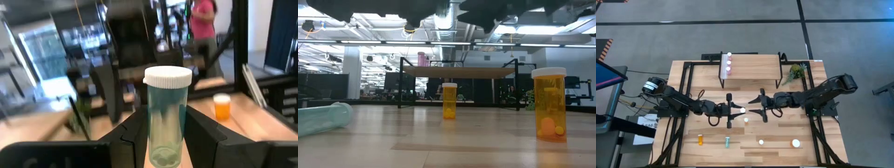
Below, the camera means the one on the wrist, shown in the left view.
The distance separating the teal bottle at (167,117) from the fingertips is 1.0 inches.
